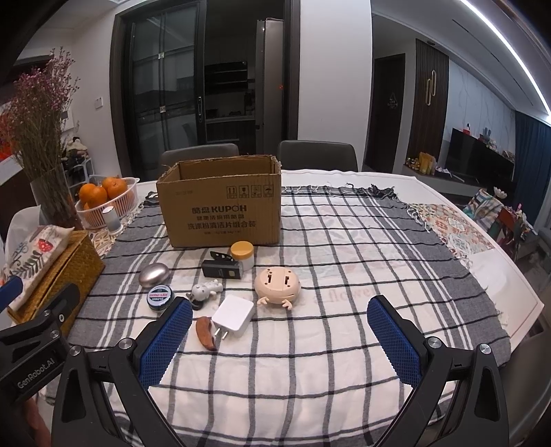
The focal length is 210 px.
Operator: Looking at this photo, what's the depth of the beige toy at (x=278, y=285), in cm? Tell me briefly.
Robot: Depth: 29.9 centimeters.
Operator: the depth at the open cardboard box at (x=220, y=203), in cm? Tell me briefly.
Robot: That's 36.1 centimeters.
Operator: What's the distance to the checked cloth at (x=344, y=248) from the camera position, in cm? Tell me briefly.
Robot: The depth is 42.8 centimeters.
